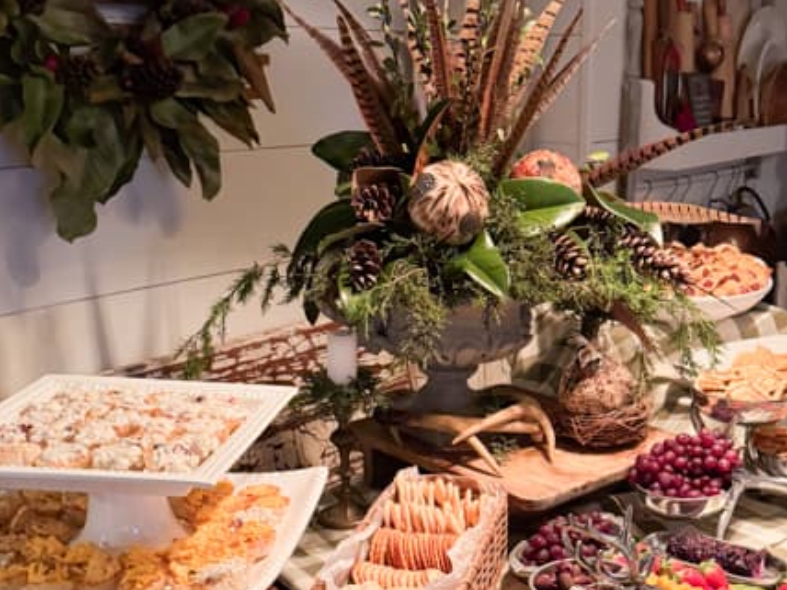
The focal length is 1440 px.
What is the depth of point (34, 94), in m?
1.798
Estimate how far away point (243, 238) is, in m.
2.301
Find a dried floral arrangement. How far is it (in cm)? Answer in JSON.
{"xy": [464, 171], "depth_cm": 183.1}
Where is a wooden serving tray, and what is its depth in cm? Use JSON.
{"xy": [517, 465], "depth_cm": 199.4}
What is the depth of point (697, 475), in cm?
195.9
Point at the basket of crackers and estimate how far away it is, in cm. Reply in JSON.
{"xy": [405, 587], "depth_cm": 158.3}
